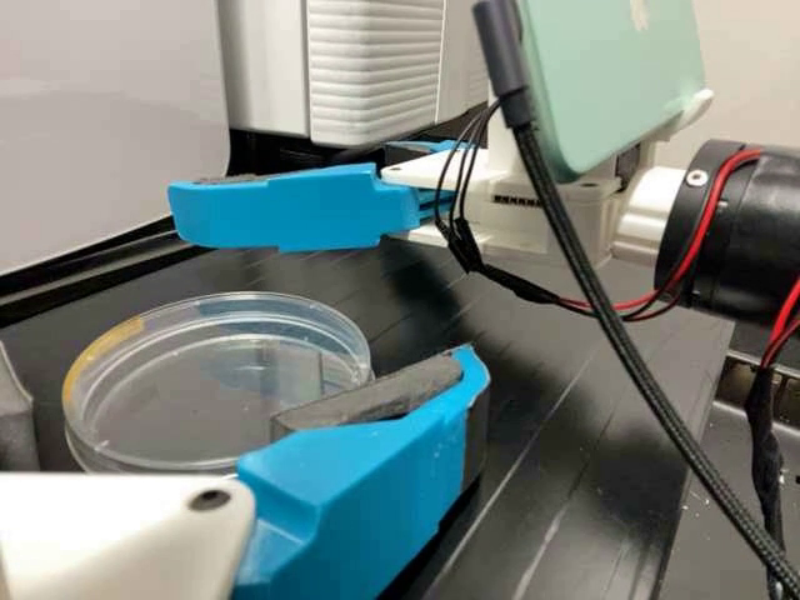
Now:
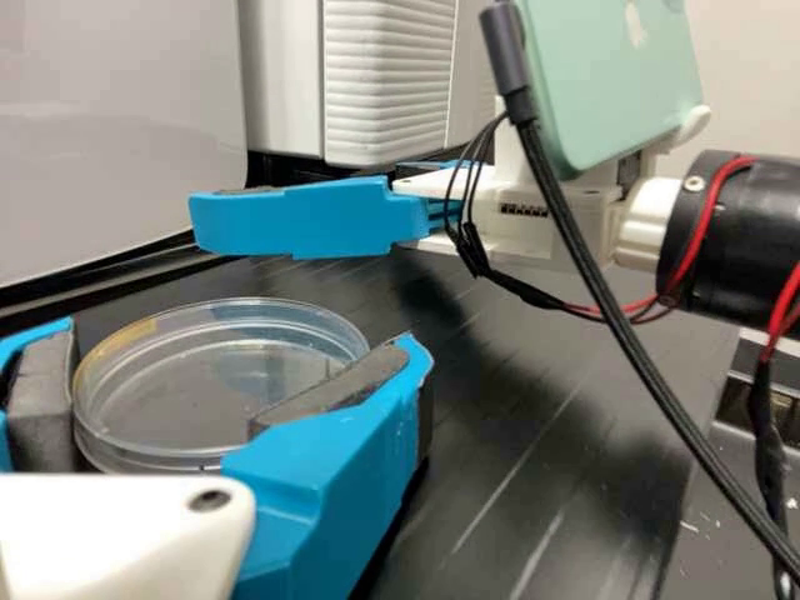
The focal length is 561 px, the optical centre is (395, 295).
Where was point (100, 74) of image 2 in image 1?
[70, 55]
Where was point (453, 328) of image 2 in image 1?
[446, 318]
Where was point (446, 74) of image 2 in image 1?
[437, 45]
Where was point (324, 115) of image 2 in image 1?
[309, 92]
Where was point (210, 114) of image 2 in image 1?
[189, 93]
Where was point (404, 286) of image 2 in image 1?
[394, 274]
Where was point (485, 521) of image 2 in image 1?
[480, 531]
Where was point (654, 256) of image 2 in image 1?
[653, 251]
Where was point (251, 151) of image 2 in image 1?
[234, 130]
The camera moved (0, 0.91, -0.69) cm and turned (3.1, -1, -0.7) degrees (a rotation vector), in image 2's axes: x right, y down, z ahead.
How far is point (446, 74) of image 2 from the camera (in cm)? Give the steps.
Match in image 1: (437, 45)
Lens distortion: small
With the camera's turn undone = (437, 45) rotated by (-3.1, 1, 0.7) degrees = (449, 81)
Disparity in y = 81 - 74 = 7 px, too small to triangulate
Depth by eye ≈ 41.7 cm
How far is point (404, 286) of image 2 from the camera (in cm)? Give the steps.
Match in image 1: (394, 274)
Lens distortion: small
With the camera's turn undone = (394, 274) rotated by (-3.1, 1, 0.7) degrees = (404, 304)
Disparity in y = 304 - 286 = 18 px
Pixels from centre = 304 - 295 = 9 px
Depth = (focal length × move down - pixels from centre × move ahead) / disparity = (561 × 0.91 - 9 × (-0.69)) / 18 = (510.51 - (-6.21)) / 18 = 516.72 / 18 = 28.7 cm
